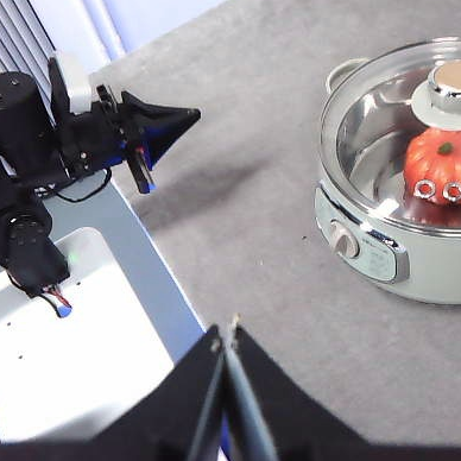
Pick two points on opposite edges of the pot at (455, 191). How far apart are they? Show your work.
Actual size: about 26.2 cm
Edge pixels: (455, 38), (455, 303)
Apparent size = 303 - 38 = 265 px
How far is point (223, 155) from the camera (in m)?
0.72
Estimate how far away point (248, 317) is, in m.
0.57
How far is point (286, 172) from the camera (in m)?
0.68
